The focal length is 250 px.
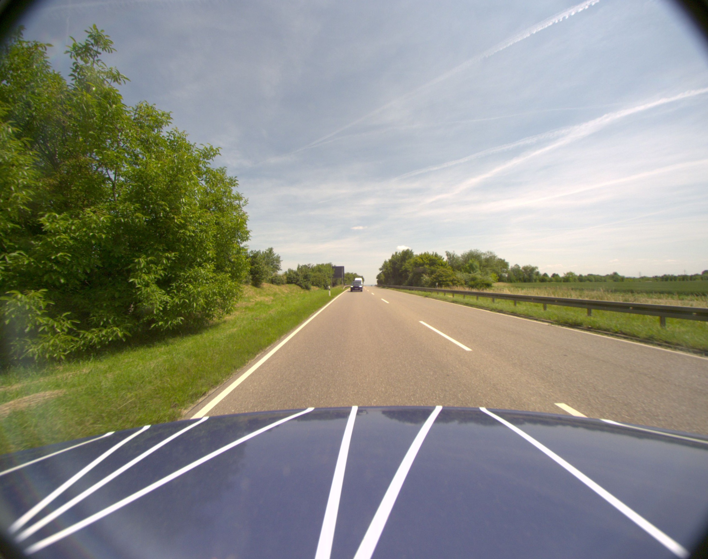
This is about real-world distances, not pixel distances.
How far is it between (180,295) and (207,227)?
219cm

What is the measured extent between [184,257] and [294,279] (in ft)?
92.0

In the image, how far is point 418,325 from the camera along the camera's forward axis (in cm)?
885

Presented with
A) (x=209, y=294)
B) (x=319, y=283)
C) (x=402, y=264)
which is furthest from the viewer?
(x=402, y=264)

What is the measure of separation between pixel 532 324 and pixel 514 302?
4083 mm

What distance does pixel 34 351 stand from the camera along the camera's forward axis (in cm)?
498

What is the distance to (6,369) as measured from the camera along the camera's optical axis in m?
4.81

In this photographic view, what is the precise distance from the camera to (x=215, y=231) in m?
7.96

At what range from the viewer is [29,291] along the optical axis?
5.04m

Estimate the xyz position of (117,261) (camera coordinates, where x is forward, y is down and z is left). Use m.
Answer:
(5.96, -0.49, 5.69)

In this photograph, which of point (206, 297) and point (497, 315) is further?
point (497, 315)

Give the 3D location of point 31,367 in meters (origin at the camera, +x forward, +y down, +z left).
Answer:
(4.98, 1.70, 6.49)

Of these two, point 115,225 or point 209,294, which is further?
point 209,294

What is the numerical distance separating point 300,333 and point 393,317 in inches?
179

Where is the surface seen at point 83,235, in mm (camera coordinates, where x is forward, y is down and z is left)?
(5062, -947, 5531)

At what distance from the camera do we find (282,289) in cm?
2770

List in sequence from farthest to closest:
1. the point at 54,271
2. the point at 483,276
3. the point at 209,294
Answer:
the point at 483,276, the point at 209,294, the point at 54,271

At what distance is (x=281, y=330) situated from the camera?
803cm

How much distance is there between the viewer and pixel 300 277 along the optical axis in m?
35.0

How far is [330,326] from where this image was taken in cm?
906

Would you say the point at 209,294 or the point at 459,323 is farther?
the point at 459,323

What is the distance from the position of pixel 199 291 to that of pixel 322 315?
6.22 m

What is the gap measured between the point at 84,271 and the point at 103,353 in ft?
7.27
